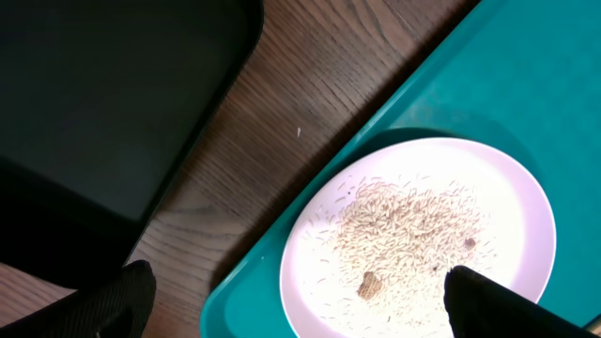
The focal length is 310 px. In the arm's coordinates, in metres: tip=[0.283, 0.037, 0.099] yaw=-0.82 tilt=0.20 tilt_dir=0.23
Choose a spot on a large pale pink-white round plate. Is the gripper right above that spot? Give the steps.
Large pale pink-white round plate: pixel (447, 159)
Spot straight below the gripper: (284, 175)
Gap right in the picture ≈ 0.100 m
Gap up in the picture ≈ 0.013 m
Picture right, in the arm's axes = (cos(yaw), sin(yaw)) = (cos(-0.82), sin(-0.82)) = (0.682, -0.731)
Picture up, in the arm's axes = (-sin(yaw), cos(yaw)) = (0.731, 0.682)
Move = gap right · picture right + gap up · picture up = 0.100 · (0.682, -0.731) + 0.013 · (0.731, 0.682) = (0.078, -0.064) m
New position = tip + move = (0.283, 0.037) + (0.078, -0.064) = (0.361, -0.027) m
Distance to move = √(0.078² + (-0.064)²) = 0.101 m
Lined up (within 0.02 m)? 0.101 ≥ 0.02, so no
